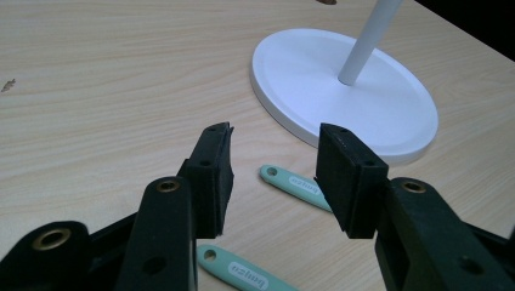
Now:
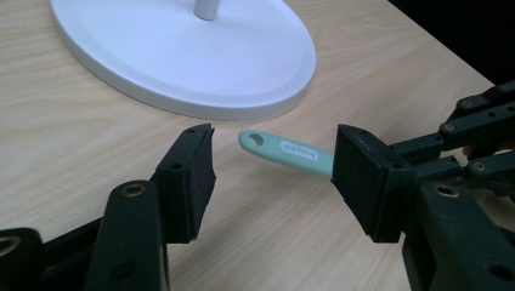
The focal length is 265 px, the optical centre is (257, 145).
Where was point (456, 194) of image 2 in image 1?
on the gripper
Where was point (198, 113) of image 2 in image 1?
hidden
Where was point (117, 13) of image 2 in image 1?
[291, 82]
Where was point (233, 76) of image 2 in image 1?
[374, 130]
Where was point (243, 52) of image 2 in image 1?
[378, 111]
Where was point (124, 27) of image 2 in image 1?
[297, 92]
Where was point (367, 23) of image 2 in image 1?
[482, 80]
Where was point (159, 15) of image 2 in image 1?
[316, 82]
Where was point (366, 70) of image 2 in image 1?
[485, 127]
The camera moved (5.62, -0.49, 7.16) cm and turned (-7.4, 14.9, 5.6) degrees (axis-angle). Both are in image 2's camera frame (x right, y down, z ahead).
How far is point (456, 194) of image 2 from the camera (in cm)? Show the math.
Match in image 1: it moves with the camera, so can't triangulate
Depth by eye ≈ 6.7 cm
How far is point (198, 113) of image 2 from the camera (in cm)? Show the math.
Match in image 1: hidden, so can't triangulate
Depth by eye ≈ 16.8 cm
